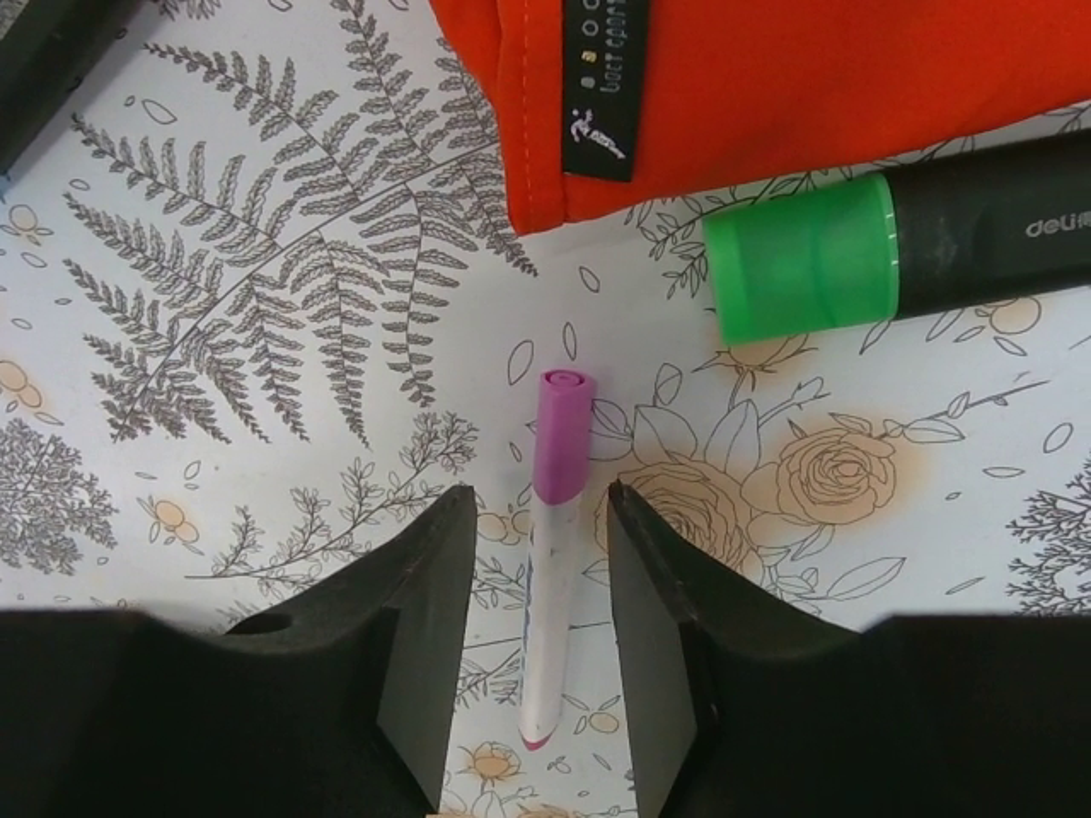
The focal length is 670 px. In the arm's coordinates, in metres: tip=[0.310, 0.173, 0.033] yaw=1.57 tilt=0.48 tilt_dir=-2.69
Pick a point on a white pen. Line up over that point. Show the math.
White pen: at (566, 392)
Spot straight below the gripper: (554, 471)
Gap right in the image ≈ 0.003 m
Gap up in the image ≈ 0.021 m
Image right, in the arm's axes = (cos(yaw), sin(yaw)) = (cos(1.57), sin(1.57)) = (0.001, 1.000)
Image up, in the arm's axes = (-sin(yaw), cos(yaw)) = (-1.000, 0.001)
Move = gap right * image right + gap up * image up = 0.003 * (0.001, 1.000) + 0.021 * (-1.000, 0.001) = (-0.021, 0.003) m
New position = tip + move = (0.310, 0.173) + (-0.021, 0.003) = (0.289, 0.176) m
Distance to move = sqrt((-0.021)^2 + 0.003^2) = 0.021 m
Lined up to begin with (within 0.02 m)? 0.021 >= 0.02, so no
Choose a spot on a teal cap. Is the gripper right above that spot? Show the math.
Teal cap: at (805, 263)
Spot straight below the gripper: (554, 471)
Gap right in the image ≈ 0.048 m
Gap up in the image ≈ 0.055 m
Image right, in the arm's axes = (cos(yaw), sin(yaw)) = (cos(1.57), sin(1.57)) = (0.001, 1.000)
Image up, in the arm's axes = (-sin(yaw), cos(yaw)) = (-1.000, 0.001)
Move = gap right * image right + gap up * image up = 0.048 * (0.001, 1.000) + 0.055 * (-1.000, 0.001) = (-0.055, 0.048) m
New position = tip + move = (0.310, 0.173) + (-0.055, 0.048) = (0.255, 0.221) m
Distance to move = sqrt((-0.055)^2 + 0.048^2) = 0.073 m
Lined up (within 0.02 m)? 0.073 >= 0.02, so no
